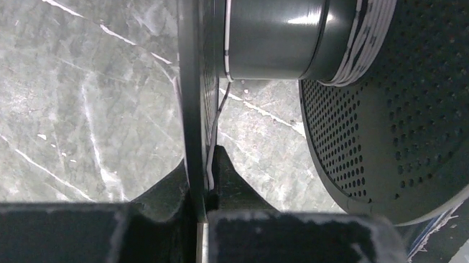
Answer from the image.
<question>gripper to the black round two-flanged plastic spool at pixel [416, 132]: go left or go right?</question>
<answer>Right!</answer>
